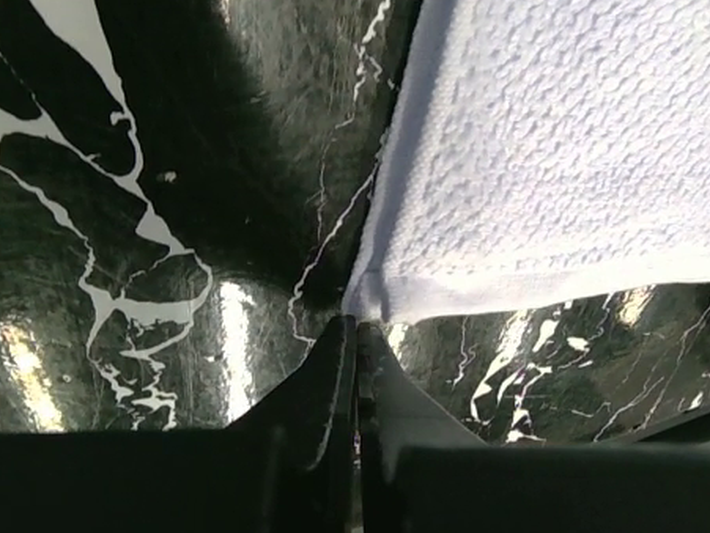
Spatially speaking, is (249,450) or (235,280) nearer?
(249,450)

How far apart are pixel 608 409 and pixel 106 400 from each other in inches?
7.98

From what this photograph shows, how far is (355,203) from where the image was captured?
0.444 ft

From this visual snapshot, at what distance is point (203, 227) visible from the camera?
0.407ft

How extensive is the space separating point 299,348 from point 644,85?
0.103m

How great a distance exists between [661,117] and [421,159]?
0.212 ft

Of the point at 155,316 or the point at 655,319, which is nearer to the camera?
the point at 155,316

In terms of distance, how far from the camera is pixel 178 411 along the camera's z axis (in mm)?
155

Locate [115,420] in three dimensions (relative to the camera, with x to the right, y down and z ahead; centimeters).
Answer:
(-5.8, 3.7, 14.9)

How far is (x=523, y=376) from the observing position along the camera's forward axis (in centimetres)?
21.1

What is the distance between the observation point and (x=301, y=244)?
0.449ft

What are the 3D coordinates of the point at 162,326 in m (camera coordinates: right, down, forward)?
(-0.042, 0.013, 0.136)

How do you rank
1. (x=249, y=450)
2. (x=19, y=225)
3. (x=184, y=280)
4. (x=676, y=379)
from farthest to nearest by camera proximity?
(x=676, y=379)
(x=184, y=280)
(x=19, y=225)
(x=249, y=450)

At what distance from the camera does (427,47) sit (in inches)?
4.54

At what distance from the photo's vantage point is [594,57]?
0.127 meters

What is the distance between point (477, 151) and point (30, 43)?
85 millimetres

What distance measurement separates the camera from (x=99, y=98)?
101mm

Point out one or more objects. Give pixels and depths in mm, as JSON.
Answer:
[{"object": "white towel", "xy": [647, 80], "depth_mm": 136}]
